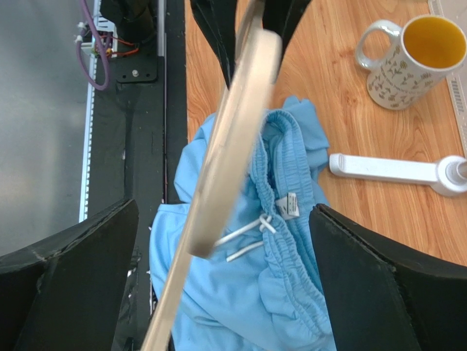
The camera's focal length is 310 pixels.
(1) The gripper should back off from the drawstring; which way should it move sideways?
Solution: left
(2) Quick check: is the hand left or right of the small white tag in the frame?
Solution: left
